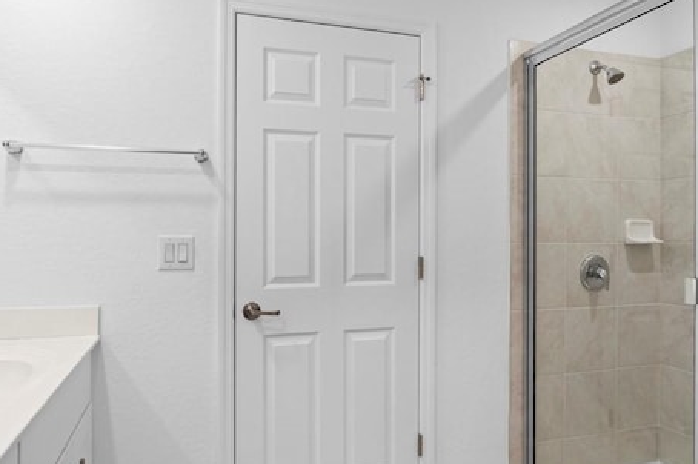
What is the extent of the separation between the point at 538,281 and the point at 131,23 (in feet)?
6.34

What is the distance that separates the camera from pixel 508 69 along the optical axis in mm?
2110

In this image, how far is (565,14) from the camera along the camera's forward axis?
2.23 meters

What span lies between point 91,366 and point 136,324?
0.19 meters

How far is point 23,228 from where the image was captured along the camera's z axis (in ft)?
4.70

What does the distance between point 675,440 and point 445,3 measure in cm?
183

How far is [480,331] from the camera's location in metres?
2.03

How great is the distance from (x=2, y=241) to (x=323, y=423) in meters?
1.33

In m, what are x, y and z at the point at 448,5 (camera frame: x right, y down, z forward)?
(0.41, -0.95, 2.00)

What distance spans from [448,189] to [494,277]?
17.4 inches

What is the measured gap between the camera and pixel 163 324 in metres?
1.59

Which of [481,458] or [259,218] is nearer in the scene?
[259,218]

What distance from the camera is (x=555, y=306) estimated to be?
80.4 inches

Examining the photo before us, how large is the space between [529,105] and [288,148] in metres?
1.12

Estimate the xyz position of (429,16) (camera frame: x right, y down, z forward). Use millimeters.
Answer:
(325, -898, 1969)

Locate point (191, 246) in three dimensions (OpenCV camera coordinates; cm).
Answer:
(-58, 5, 162)

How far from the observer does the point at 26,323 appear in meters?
1.41

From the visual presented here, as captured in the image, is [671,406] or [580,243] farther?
[580,243]

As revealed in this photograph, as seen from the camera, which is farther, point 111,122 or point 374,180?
point 374,180

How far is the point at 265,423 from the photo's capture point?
1.71 meters

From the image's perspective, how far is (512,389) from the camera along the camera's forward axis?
2090 mm
